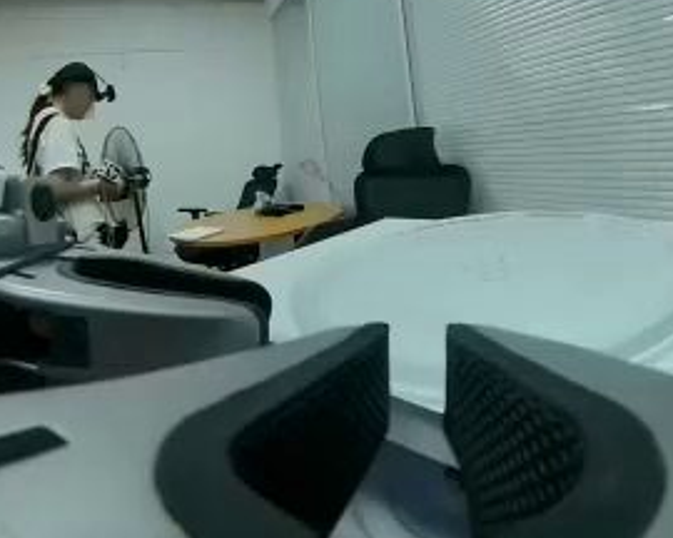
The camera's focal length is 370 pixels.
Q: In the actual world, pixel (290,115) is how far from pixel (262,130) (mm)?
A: approx. 424 millimetres
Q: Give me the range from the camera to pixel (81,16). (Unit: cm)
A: approx. 246.9 centimetres
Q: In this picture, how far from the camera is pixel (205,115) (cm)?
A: approx. 301.2 centimetres
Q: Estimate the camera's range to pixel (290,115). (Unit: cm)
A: approx. 284.8 centimetres
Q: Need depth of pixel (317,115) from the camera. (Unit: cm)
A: approx. 228.9 centimetres
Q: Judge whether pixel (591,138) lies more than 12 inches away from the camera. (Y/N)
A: Y
